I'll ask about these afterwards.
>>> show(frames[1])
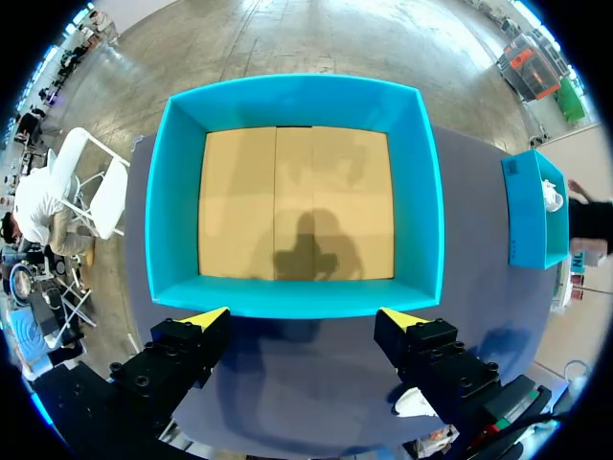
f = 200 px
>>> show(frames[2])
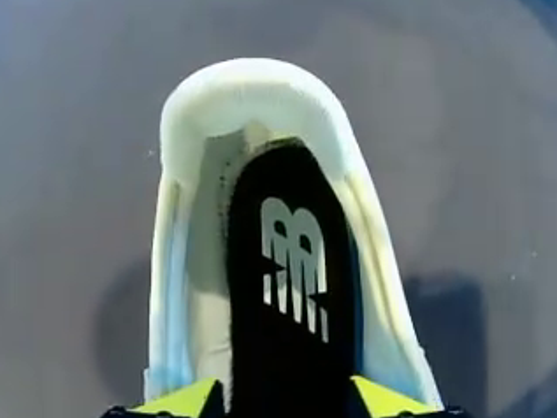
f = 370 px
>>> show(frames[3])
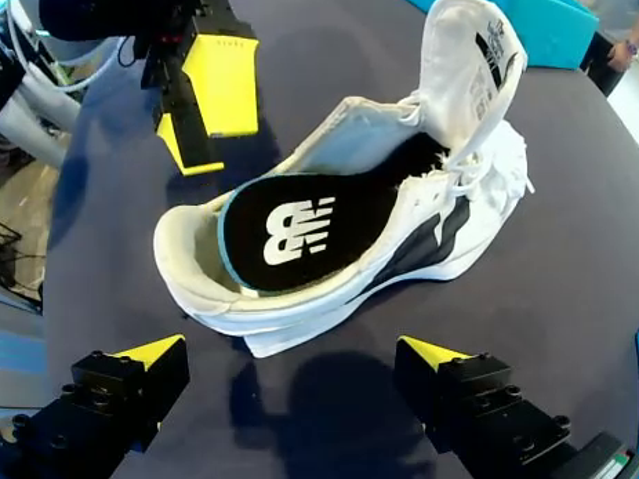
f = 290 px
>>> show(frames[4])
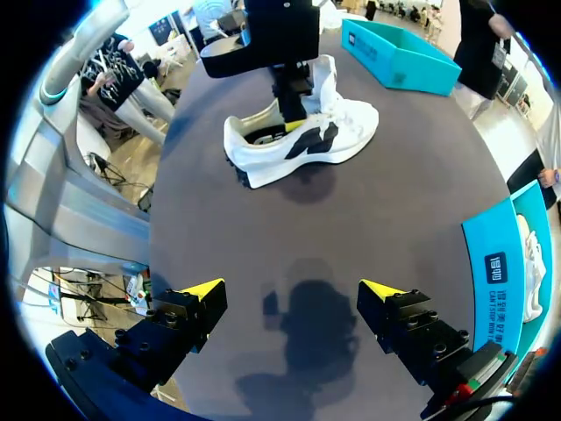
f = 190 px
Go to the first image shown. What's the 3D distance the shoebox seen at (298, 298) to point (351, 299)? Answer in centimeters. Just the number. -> 6.6
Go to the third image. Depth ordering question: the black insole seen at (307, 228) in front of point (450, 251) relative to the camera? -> yep
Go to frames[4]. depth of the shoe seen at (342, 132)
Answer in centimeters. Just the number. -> 27.5
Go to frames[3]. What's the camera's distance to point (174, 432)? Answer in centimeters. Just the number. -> 17.2
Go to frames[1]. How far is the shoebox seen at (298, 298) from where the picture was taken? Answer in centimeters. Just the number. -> 24.7
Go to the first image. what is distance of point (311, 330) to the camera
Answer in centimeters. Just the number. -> 34.3
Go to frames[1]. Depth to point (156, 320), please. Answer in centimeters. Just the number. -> 34.2
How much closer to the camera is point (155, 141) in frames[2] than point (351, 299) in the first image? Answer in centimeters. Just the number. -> 3.8
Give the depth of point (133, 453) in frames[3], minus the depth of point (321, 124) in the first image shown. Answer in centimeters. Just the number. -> -16.8
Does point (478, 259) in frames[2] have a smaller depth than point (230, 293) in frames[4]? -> yep
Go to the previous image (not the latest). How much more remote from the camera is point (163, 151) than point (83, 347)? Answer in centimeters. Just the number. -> 8.0
